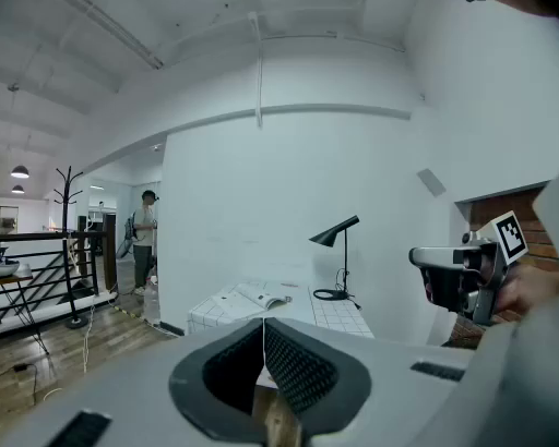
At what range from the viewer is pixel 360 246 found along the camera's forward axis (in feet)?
3.71

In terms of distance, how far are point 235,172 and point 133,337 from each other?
1.97 meters

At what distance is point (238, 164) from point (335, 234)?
0.94m

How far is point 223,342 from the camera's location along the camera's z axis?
0.219 feet

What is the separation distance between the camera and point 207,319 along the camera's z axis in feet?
1.97

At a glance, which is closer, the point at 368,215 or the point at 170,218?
the point at 368,215

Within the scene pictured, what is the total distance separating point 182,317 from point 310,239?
1468mm

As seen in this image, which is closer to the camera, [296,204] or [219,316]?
[219,316]

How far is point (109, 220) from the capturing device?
1683 millimetres

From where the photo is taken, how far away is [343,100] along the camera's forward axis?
1.15 meters

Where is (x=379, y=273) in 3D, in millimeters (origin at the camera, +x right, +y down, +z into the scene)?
(735, 347, 1093)

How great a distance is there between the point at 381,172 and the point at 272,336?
1.38 meters

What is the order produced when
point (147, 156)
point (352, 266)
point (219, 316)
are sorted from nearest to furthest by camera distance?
point (219, 316) → point (352, 266) → point (147, 156)

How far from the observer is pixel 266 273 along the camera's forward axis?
3.988 feet

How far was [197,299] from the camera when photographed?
1.30 m

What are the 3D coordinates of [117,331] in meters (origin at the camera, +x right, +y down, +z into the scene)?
(-1.724, 1.152, 1.047)

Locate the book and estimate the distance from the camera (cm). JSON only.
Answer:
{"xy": [264, 294], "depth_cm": 78.2}

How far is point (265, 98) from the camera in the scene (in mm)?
1242
